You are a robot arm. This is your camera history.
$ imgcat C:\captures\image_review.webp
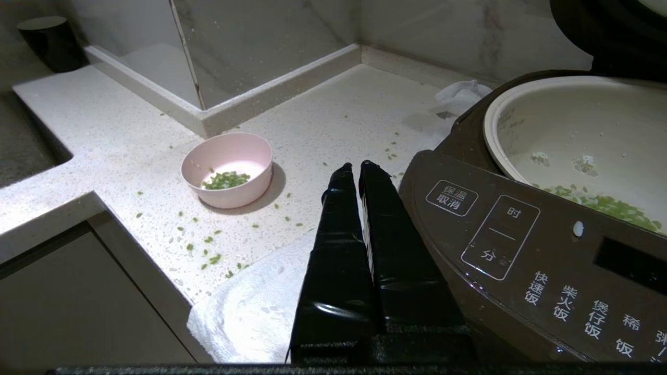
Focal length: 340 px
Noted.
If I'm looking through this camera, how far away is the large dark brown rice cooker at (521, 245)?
0.145 m

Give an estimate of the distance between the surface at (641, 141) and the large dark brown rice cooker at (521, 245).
0.282 m

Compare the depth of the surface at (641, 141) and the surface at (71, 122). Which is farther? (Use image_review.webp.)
the surface at (71, 122)

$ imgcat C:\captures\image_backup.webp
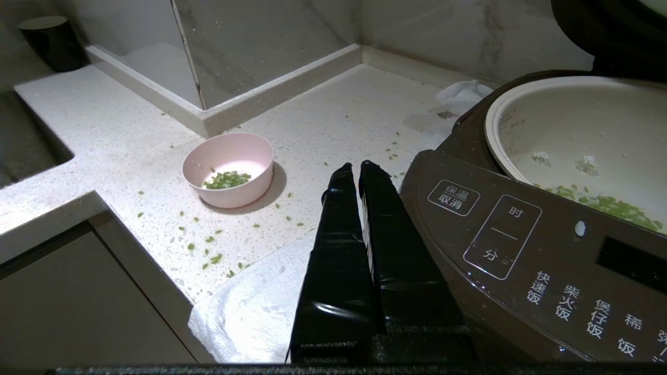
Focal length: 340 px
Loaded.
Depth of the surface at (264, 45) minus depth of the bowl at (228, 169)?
0.080 m

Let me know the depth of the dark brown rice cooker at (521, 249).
0.144 m

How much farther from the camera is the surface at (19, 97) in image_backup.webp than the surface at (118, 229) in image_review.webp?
0.191 m

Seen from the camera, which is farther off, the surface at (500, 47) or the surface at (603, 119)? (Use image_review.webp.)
the surface at (500, 47)

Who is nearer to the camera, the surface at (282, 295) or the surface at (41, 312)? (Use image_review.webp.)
the surface at (282, 295)

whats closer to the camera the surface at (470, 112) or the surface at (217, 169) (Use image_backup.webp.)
the surface at (470, 112)

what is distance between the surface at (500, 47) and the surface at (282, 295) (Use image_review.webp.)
0.543 m

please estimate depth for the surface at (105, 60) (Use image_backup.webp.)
0.699 m

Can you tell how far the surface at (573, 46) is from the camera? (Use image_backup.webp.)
0.502 m

